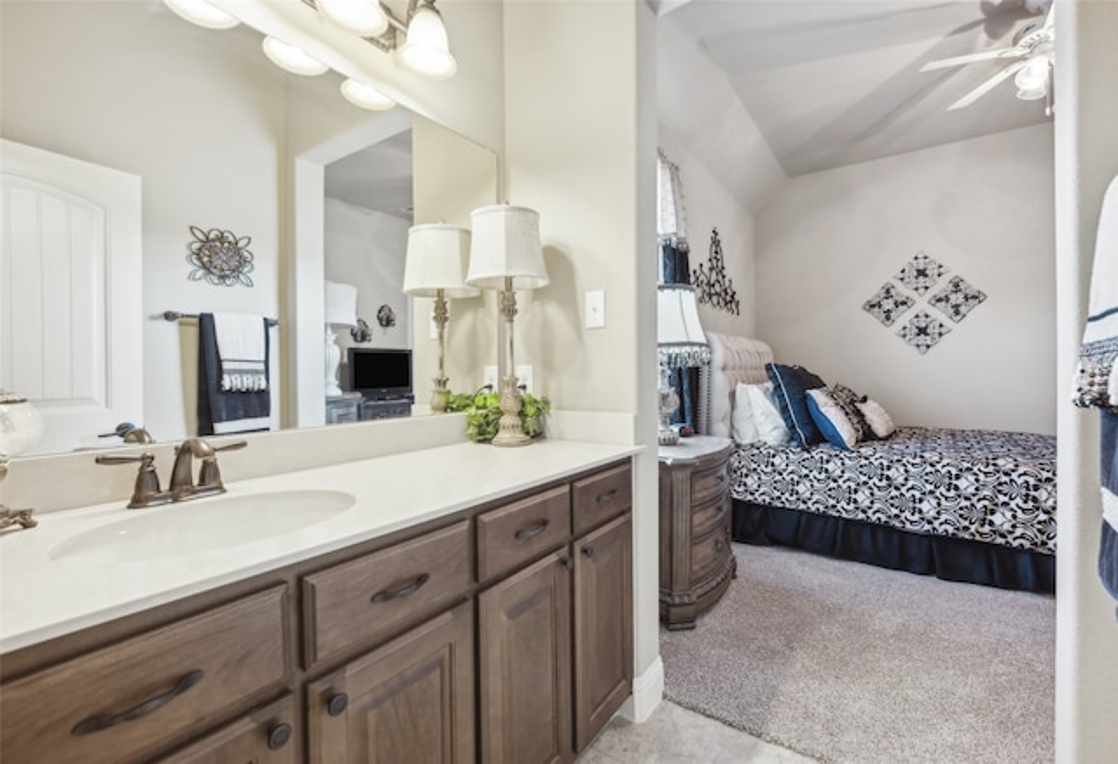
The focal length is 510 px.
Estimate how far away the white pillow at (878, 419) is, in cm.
348.1
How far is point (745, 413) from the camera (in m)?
3.369
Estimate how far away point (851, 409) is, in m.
3.308
